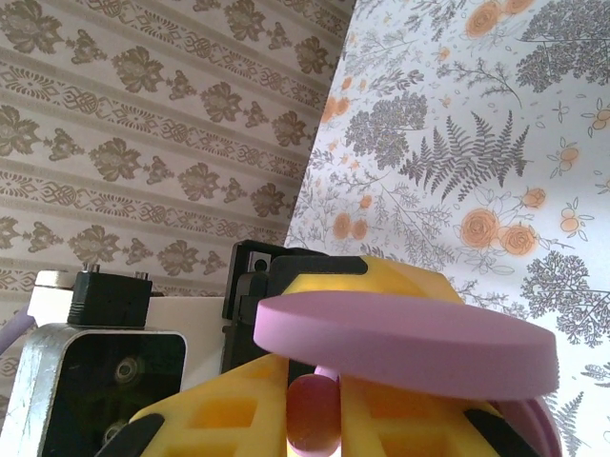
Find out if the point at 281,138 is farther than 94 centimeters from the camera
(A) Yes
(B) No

B

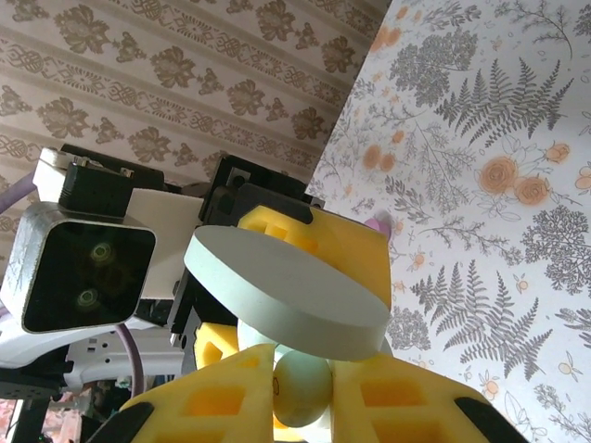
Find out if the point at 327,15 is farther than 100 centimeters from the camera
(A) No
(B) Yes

A

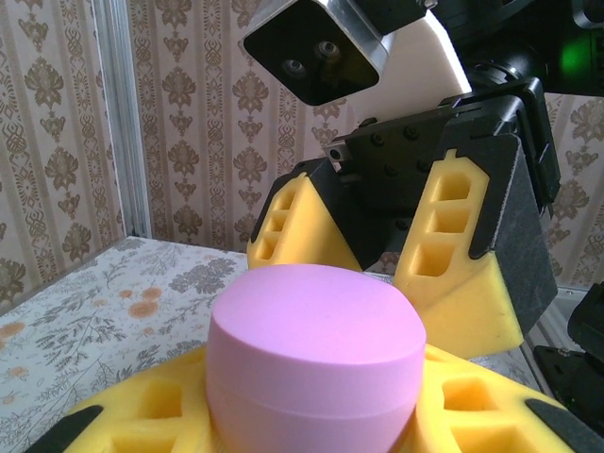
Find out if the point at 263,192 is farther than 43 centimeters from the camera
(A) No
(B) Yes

B

